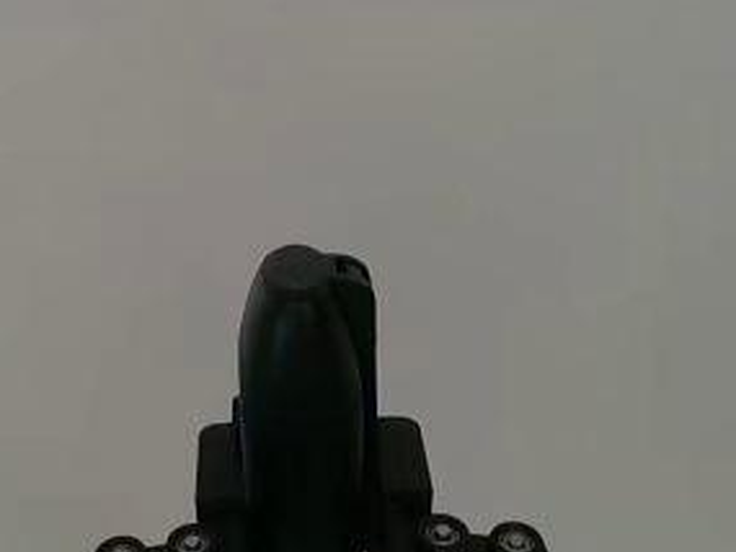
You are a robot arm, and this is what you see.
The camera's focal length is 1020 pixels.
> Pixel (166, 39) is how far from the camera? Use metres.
~0.565 m
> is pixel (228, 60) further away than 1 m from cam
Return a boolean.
false
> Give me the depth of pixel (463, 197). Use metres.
~0.506 m
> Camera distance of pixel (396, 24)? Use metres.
~0.499 m
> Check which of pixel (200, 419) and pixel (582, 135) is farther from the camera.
pixel (200, 419)
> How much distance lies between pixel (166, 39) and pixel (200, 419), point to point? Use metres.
~0.232 m
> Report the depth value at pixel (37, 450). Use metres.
~0.716 m
